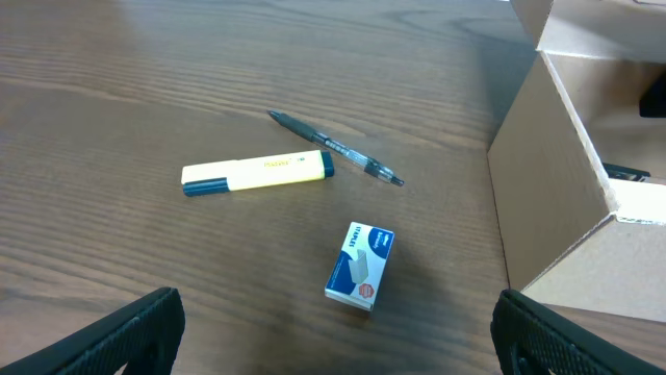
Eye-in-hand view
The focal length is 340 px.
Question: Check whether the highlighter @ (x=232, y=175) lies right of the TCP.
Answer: no

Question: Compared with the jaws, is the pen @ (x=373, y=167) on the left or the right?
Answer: Right.

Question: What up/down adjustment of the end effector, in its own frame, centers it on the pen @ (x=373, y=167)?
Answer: Down: 0.035 meters.

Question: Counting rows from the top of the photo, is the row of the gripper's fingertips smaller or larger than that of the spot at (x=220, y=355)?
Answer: Smaller.

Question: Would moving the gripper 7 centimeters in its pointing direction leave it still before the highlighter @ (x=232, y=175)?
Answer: yes

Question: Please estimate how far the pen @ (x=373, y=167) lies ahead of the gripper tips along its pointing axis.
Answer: Approx. 0.187 meters.

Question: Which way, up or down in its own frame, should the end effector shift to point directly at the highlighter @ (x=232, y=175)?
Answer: Down.

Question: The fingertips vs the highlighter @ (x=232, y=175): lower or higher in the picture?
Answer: Lower.

